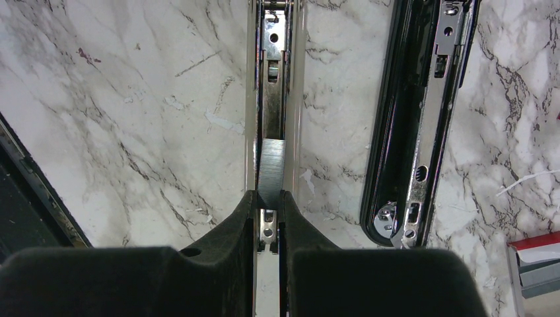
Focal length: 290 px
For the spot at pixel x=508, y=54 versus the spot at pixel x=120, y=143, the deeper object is the spot at pixel x=120, y=143.
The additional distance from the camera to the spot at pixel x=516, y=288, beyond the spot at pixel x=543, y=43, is 0.050 m.
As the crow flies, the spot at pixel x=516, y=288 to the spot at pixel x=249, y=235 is 0.227 m.
